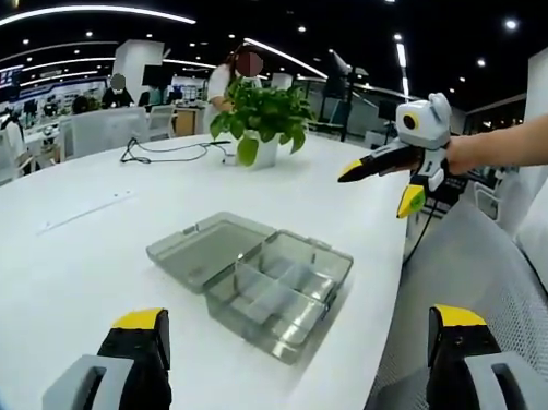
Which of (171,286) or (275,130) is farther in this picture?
(275,130)

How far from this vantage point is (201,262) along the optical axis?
27.7 centimetres

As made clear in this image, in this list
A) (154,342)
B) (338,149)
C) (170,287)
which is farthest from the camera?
(338,149)

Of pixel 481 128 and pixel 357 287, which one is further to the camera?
pixel 481 128

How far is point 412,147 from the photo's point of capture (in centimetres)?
30.0

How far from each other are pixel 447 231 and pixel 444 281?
10.1 centimetres

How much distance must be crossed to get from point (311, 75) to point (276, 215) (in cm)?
575.7

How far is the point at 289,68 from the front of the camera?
512.0 centimetres

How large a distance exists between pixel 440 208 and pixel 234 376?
314.9 cm

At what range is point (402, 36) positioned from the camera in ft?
9.676

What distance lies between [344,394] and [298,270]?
189mm

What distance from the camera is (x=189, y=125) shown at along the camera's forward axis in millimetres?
4486

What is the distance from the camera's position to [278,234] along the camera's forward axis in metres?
0.332

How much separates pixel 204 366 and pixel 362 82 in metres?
5.961

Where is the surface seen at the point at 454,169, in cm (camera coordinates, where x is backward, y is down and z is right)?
(-27.2, -5.8, 27.7)

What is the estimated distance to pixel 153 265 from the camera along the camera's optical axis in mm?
289

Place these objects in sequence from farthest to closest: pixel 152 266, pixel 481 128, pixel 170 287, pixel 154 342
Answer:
1. pixel 481 128
2. pixel 152 266
3. pixel 170 287
4. pixel 154 342

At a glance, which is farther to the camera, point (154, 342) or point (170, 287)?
point (170, 287)

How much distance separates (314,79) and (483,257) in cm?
576.2

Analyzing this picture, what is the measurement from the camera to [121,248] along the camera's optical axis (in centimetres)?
30.7

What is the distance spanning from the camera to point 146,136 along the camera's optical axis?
3.581 ft

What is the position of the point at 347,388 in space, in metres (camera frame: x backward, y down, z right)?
(-0.158, 0.175, 0.065)

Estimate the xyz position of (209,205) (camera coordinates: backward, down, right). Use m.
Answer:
(-0.480, 0.001, -0.139)
